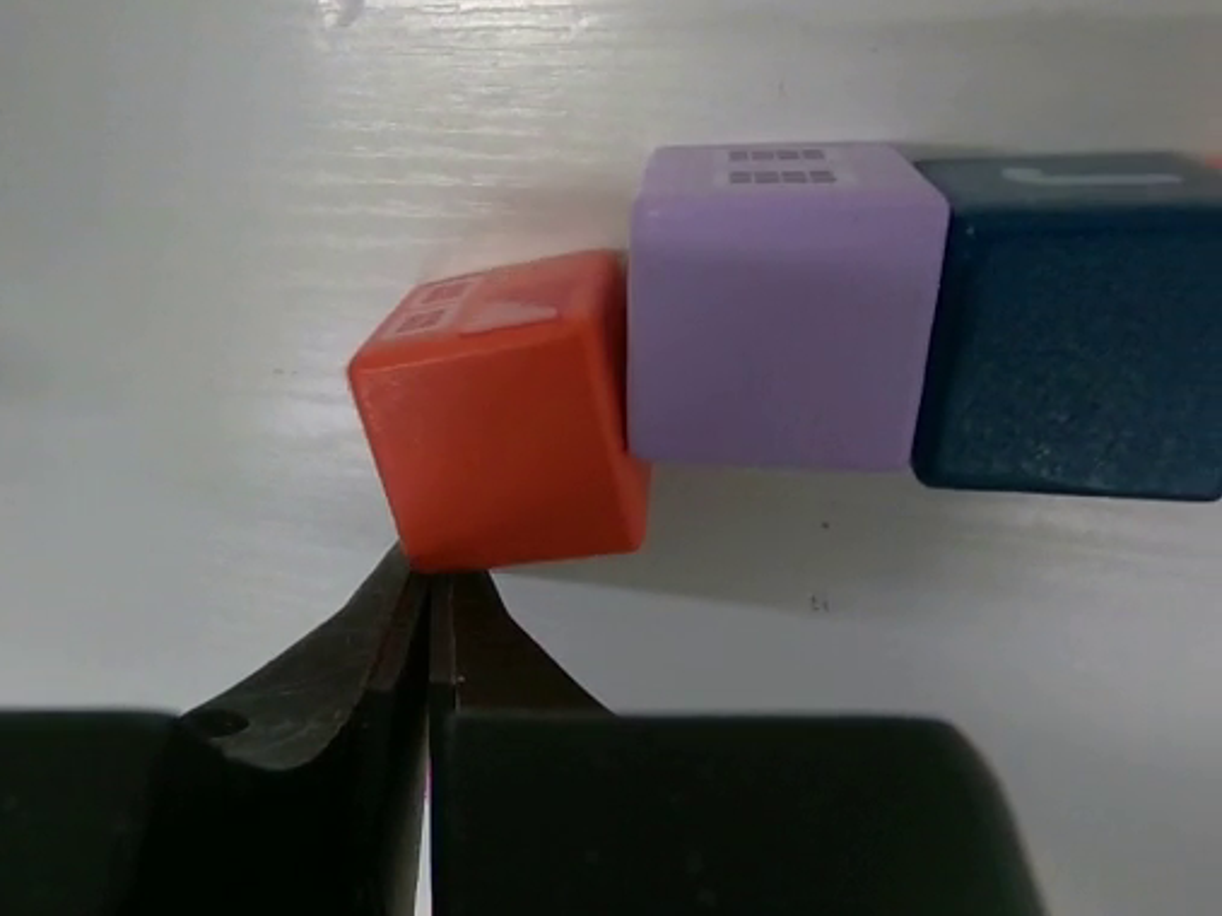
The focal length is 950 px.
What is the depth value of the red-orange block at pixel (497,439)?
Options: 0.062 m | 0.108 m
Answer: 0.108 m
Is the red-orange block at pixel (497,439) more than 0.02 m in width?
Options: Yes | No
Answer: Yes
